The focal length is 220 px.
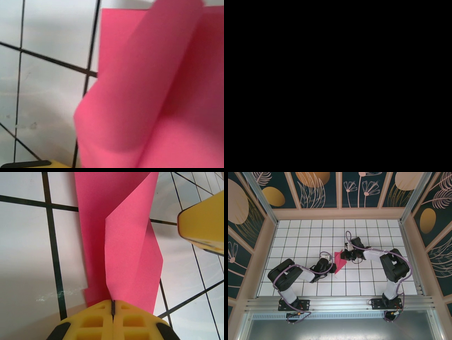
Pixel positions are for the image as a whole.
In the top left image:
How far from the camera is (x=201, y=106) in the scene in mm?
111

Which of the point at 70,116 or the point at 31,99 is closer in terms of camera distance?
the point at 70,116

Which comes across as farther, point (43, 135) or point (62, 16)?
point (43, 135)

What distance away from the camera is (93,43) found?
0.155 meters

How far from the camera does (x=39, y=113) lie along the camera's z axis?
204 mm

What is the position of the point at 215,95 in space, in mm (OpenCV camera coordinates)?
(47, 6, 107)

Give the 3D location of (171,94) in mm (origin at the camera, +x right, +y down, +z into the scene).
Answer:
(31, 6, 121)

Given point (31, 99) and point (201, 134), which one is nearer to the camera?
point (201, 134)

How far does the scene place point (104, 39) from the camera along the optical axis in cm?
14.5

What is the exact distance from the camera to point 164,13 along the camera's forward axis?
0.334ft

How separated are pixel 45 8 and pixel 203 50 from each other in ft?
0.445

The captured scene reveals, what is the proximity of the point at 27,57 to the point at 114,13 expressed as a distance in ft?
0.367

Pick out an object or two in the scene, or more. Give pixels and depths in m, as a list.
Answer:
- pink paper (187, 105): 0.115 m

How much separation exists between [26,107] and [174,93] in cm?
15.7

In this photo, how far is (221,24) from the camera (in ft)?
0.345

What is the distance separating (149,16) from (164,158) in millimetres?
75

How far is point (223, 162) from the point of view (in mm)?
106

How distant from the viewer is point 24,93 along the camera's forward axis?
0.220 metres
